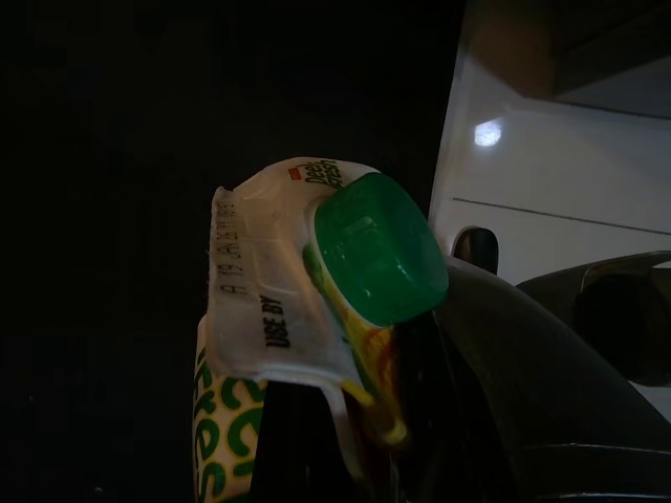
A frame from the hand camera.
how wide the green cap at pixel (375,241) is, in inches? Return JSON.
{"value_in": 0.8}

